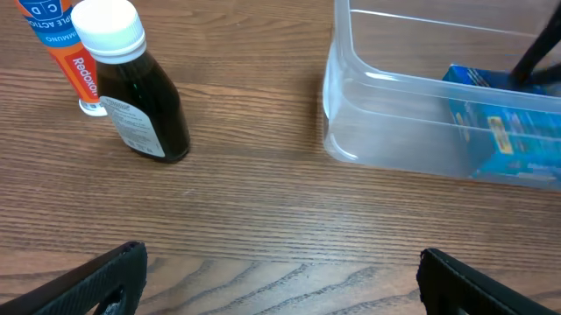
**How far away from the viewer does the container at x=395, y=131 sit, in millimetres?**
around 200 mm

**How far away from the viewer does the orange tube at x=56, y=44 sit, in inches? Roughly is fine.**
around 7 in

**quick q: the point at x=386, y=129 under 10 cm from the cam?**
no

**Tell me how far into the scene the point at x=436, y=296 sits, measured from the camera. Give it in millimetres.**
around 85 mm

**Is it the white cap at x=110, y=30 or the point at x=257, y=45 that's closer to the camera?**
the white cap at x=110, y=30

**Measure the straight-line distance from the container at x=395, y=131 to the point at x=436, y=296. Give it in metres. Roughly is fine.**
around 0.13 m

